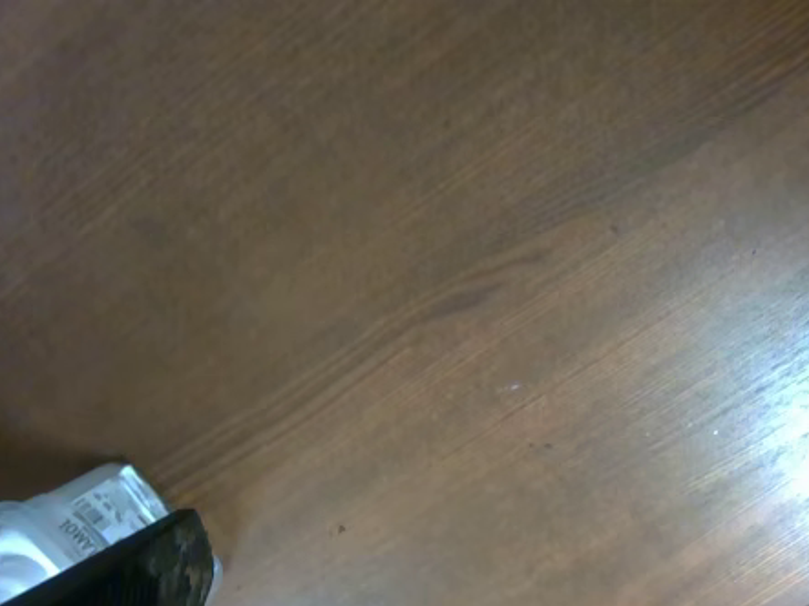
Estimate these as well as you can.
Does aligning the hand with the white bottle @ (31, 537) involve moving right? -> no
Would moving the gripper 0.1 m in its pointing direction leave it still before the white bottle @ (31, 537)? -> yes
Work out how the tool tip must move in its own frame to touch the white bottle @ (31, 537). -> 0.241 m left, then 0.154 m down, then 0.157 m forward
